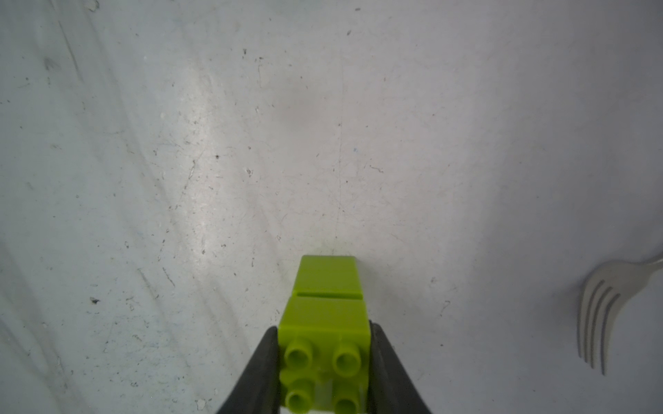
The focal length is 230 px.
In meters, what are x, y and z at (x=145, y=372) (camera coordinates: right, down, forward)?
(-0.121, 0.106, 0.158)

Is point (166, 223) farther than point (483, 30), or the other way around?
point (166, 223)

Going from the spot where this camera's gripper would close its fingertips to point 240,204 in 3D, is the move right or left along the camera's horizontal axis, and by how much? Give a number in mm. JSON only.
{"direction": "left", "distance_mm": 48}

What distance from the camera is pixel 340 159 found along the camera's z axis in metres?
0.13

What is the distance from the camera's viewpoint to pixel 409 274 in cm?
13.9

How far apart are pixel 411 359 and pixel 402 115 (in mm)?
140

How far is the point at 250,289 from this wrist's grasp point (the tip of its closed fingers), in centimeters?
6.7

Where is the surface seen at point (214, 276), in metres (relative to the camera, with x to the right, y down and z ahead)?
(-0.067, 0.040, 0.144)

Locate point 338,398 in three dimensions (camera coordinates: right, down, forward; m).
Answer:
(0.005, 0.059, 0.076)

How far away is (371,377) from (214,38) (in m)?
0.16

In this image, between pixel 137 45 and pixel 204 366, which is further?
pixel 204 366

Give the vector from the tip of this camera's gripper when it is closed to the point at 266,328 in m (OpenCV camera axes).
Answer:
(-0.037, 0.022, 0.054)

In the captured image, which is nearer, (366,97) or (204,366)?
(366,97)

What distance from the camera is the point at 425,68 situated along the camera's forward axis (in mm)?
118

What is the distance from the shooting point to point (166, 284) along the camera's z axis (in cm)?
14.6

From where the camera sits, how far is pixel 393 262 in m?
0.14

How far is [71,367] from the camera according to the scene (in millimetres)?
160

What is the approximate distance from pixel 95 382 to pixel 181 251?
116 millimetres

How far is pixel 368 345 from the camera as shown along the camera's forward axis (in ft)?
0.25

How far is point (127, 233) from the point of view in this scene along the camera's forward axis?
14.1 cm

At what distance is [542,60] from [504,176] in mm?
55

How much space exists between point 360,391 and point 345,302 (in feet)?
0.09

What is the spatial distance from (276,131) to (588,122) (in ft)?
0.53

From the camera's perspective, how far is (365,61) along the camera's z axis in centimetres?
11.8

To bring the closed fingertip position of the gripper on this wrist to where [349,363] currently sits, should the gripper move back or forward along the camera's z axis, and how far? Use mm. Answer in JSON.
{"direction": "back", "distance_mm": 20}
